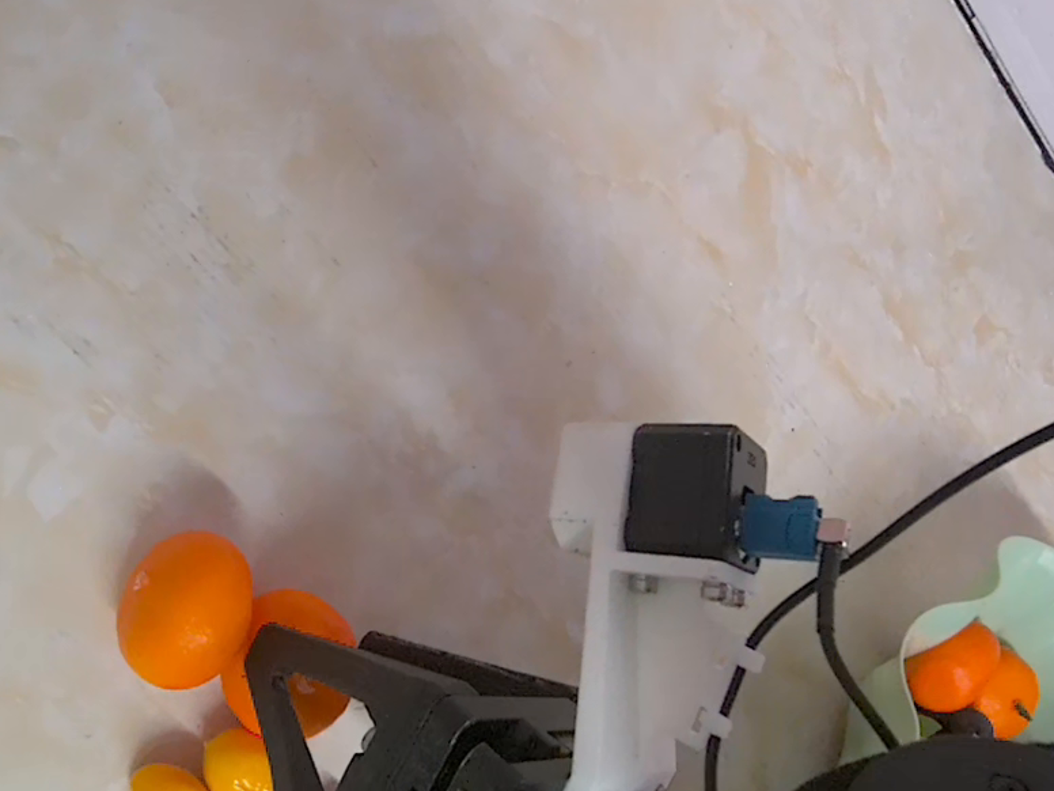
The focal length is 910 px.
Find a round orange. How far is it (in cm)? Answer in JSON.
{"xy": [944, 672], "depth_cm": 40.9}
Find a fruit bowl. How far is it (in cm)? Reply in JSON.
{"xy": [1053, 604], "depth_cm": 43.8}
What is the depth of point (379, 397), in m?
0.329
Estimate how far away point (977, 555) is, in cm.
48.0
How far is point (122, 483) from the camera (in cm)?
28.7
